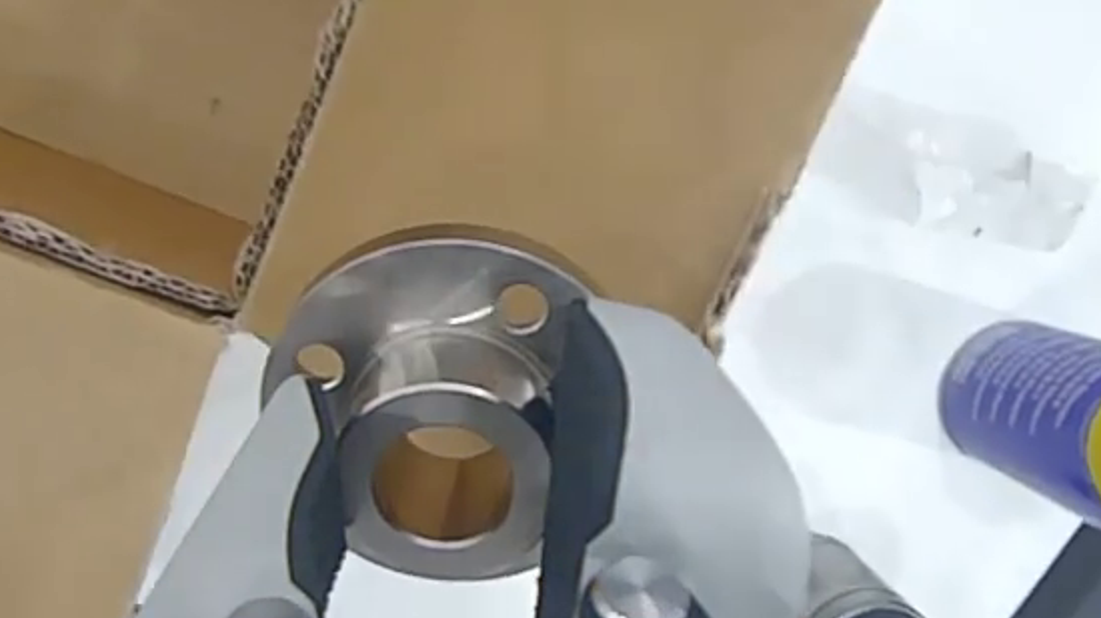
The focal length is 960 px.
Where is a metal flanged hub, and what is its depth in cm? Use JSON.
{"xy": [431, 343], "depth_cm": 12.8}
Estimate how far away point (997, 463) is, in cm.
38.8
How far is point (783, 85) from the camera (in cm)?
15.5
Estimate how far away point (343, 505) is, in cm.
12.0
